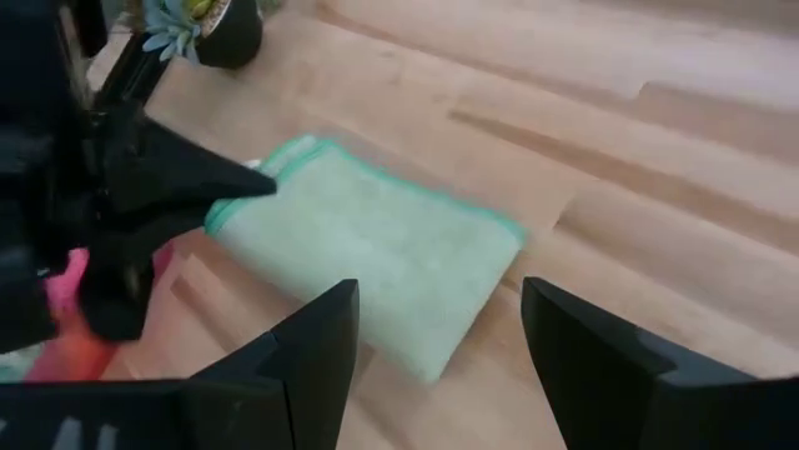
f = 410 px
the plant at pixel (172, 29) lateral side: Left
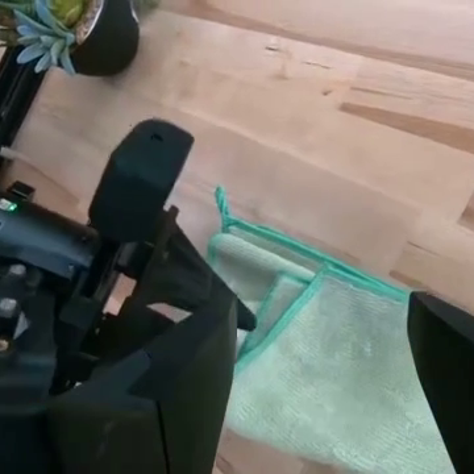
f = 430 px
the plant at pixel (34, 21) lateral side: Left
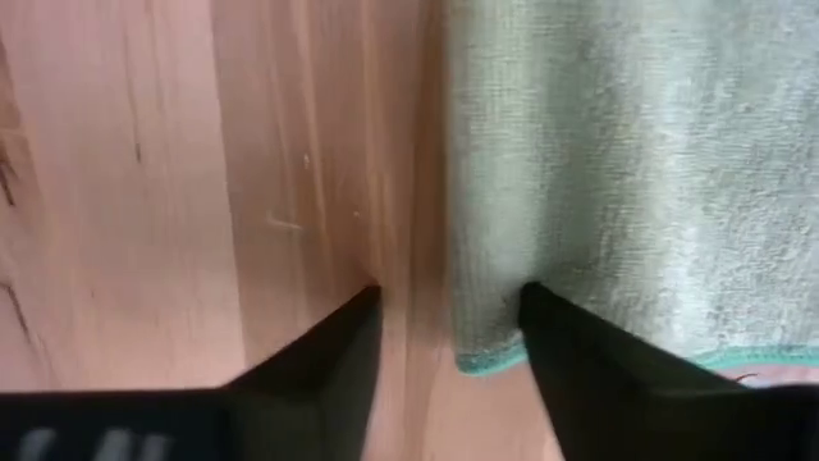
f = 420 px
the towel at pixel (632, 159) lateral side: Right
